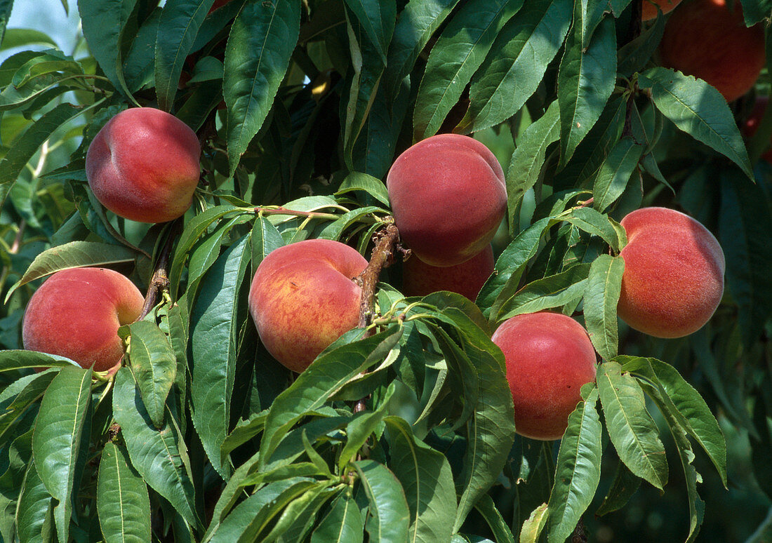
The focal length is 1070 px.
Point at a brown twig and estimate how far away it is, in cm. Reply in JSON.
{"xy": [375, 271], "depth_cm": 59.3}
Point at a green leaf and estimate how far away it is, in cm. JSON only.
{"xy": [216, 349], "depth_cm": 60.4}
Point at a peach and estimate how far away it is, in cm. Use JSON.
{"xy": [446, 198], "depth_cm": 62.4}
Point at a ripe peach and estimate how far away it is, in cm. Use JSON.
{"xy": [305, 299], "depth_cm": 56.5}
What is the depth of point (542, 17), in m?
0.671
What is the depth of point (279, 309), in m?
0.570
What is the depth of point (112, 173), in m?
0.672
